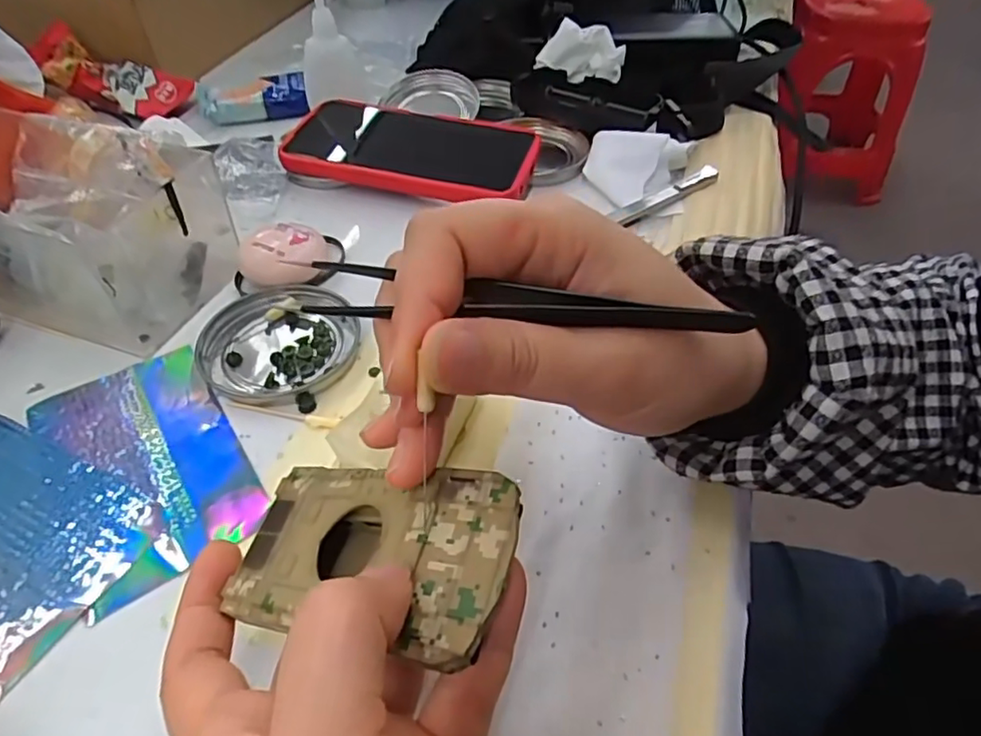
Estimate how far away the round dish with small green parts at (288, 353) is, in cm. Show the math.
Edge pixels: (194, 346), (360, 346)
True span ≈ 8.5 cm
Span in pixels = 360 - 194 = 166 px
Focal length ≈ 630 px
Depth = focal length × true span / span in pixels = 630 × 8.5 / 166 = 32.3 cm
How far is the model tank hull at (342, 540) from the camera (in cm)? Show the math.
Edge pixels: (226, 582), (506, 580)
True span ≈ 7.9 cm
Span in pixels = √((506 - 226)² + (582 - 580)²) = 280 px
Depth = focal length × true span / span in pixels = 630 × 7.9 / 280 = 17.8 cm
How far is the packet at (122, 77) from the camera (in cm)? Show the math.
Edge pixels: (34, 42), (183, 108)
True span ≈ 12.9 cm
Span in pixels = √((183 - 34)² + (108 - 42)²) = 163 px
Depth = focal length × true span / span in pixels = 630 × 12.9 / 163 = 49.9 cm
